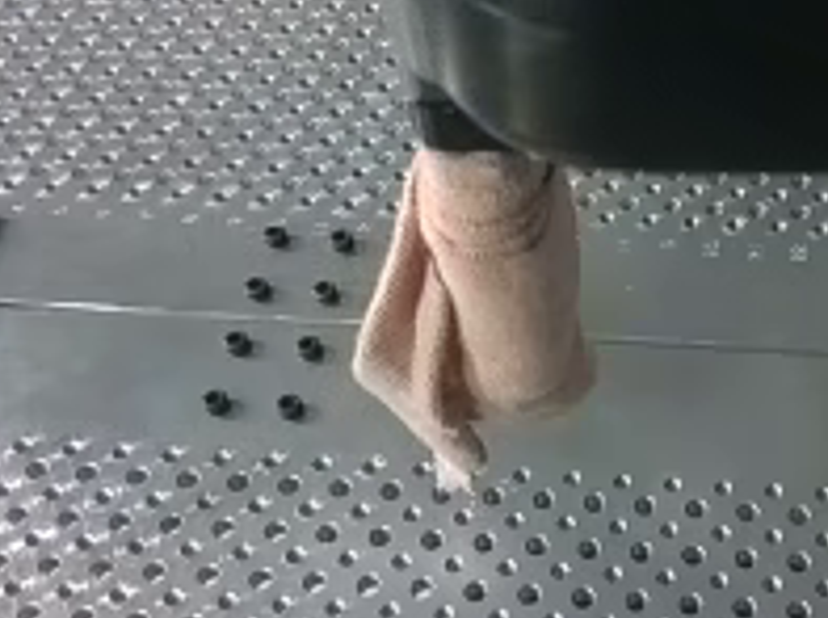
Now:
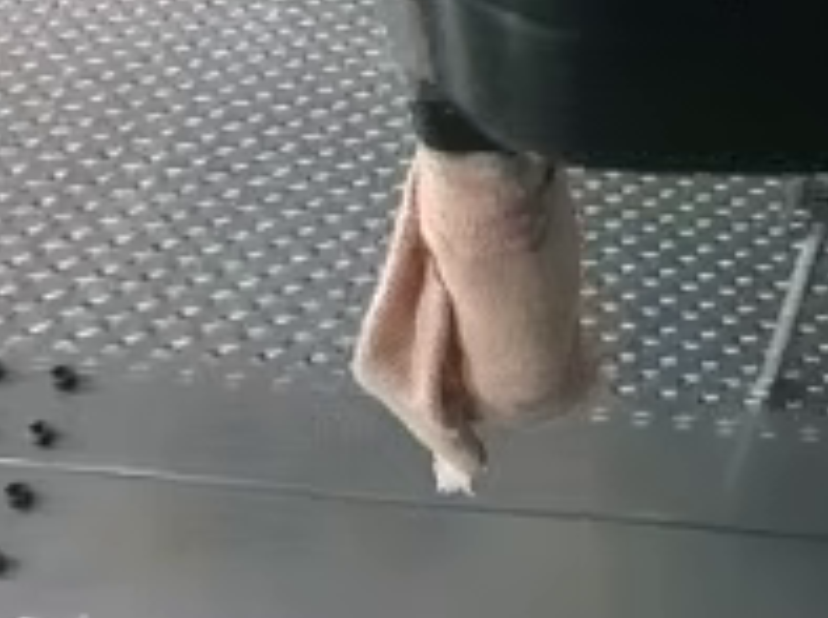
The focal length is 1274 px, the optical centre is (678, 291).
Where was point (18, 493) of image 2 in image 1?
[310, 347]
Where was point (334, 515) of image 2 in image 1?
[592, 358]
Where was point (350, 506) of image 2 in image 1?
[607, 349]
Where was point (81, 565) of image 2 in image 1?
[371, 408]
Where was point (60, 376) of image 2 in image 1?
[339, 240]
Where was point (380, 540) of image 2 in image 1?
[637, 380]
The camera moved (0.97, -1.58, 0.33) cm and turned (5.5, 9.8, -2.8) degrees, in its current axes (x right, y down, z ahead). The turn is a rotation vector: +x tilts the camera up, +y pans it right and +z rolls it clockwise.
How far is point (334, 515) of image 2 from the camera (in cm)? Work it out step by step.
In image 1: (592, 358)
Lens distortion: small
Without the rotation = (592, 358) rotated by (-5.5, -9.8, 2.8) degrees = (360, 475)
Parallax in y = 475 − 515 = -40 px
Pixels from centre = 475 − 291 = 184 px
Depth = (focal length × move down − pixels from centre × move ahead) / parallax = (1274 × (-1.58) − 184 × 0.33) / (-40) = (-2012.92 − 60.72) / (-40) = -2073.64 / (-40) = 51.8 cm
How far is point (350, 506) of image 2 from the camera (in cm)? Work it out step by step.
In image 1: (607, 349)
Lens distortion: small
Without the rotation = (607, 349) rotated by (-5.5, -9.8, 2.8) degrees = (376, 467)
Parallax in y = 467 − 506 = -39 px
Pixels from centre = 467 − 291 = 176 px
Depth = (focal length × move down − pixels from centre × move ahead) / parallax = (1274 × (-1.58) − 176 × 0.33) / (-39) = (-2012.92 − 58.08) / (-39) = -2071 / (-39) = 53.1 cm
